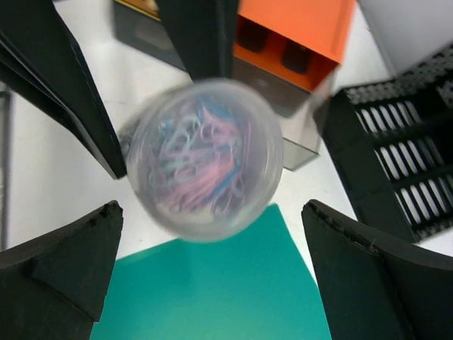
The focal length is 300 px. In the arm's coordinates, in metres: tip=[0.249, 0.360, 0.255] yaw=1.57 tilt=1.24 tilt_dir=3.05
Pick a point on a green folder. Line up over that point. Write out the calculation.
Green folder: at (246, 286)
Spot straight below the gripper: (211, 207)
Gap right in the picture ≈ 0.107 m
Gap up in the picture ≈ -0.042 m
Picture right, in the arm's axes = (cos(yaw), sin(yaw)) = (cos(1.57), sin(1.57)) = (0.001, 1.000)
Picture up, in the arm's axes = (-sin(yaw), cos(yaw)) = (-1.000, 0.001)
Move = gap right × picture right + gap up × picture up = 0.107 × (0.001, 1.000) + (-0.042) × (-1.000, 0.001) = (0.042, 0.107) m
Goal = tip + move = (0.249, 0.360) + (0.042, 0.107) = (0.291, 0.467) m
Distance to move = √(0.042² + 0.107²) = 0.115 m
Already lined up (within 0.02 m)? 0.115 ≥ 0.02, so no
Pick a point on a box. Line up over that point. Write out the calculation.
Box: at (288, 52)
Spot straight below the gripper: (211, 207)
Gap right in the picture ≈ 0.164 m
Gap up in the picture ≈ 0.288 m
Picture right, in the arm's axes = (cos(yaw), sin(yaw)) = (cos(1.57), sin(1.57)) = (0.001, 1.000)
Picture up, in the arm's axes = (-sin(yaw), cos(yaw)) = (-1.000, 0.001)
Move = gap right × picture right + gap up × picture up = 0.164 × (0.001, 1.000) + 0.288 × (-1.000, 0.001) = (-0.288, 0.164) m
Goal = tip + move = (0.249, 0.360) + (-0.288, 0.164) = (-0.039, 0.524) m
Distance to move = √((-0.288)² + 0.164²) = 0.331 m
Already lined up (within 0.02 m)? 0.331 ≥ 0.02, so no
